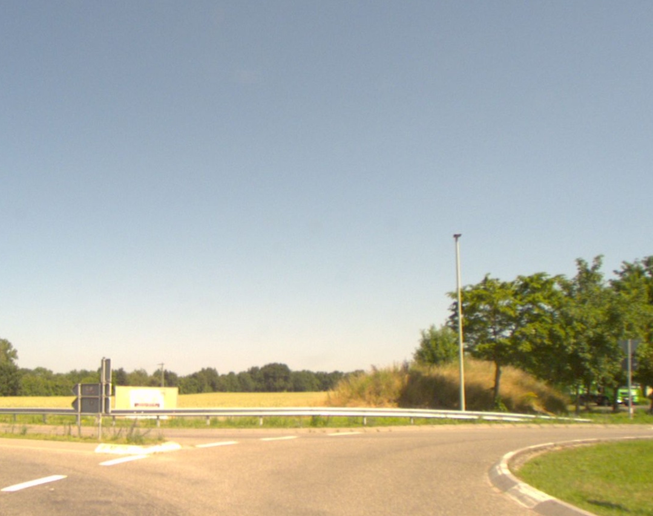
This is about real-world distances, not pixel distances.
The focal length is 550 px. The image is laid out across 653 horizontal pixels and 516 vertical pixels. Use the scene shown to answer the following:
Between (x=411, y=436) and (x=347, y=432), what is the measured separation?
213 centimetres

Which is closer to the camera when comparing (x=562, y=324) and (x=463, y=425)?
(x=463, y=425)

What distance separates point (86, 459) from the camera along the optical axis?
11.4 meters

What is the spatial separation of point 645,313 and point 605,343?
6.98 feet

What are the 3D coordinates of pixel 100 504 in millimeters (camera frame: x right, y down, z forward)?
(-3124, 3393, 6800)

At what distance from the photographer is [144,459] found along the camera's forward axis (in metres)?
11.6

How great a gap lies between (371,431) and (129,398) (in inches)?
565

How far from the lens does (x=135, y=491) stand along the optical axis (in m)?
7.66

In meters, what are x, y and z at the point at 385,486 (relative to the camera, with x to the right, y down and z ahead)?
(0.94, 3.64, 8.89)

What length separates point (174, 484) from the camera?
8530 millimetres

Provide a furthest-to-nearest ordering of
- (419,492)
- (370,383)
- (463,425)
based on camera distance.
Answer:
1. (370,383)
2. (463,425)
3. (419,492)

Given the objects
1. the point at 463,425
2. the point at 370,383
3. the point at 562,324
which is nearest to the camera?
the point at 463,425

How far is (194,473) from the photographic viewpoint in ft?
31.8

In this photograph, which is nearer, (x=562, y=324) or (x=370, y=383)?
(x=562, y=324)

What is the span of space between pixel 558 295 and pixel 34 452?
26.9 metres

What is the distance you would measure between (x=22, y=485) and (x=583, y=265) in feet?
103

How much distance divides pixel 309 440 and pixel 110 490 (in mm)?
10334

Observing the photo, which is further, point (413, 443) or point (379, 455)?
point (413, 443)

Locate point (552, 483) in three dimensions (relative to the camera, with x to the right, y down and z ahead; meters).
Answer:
(3.46, 3.61, 9.46)

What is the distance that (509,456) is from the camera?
1338 cm

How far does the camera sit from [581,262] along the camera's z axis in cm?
3387

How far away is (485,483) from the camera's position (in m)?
9.56

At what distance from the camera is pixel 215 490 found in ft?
26.5
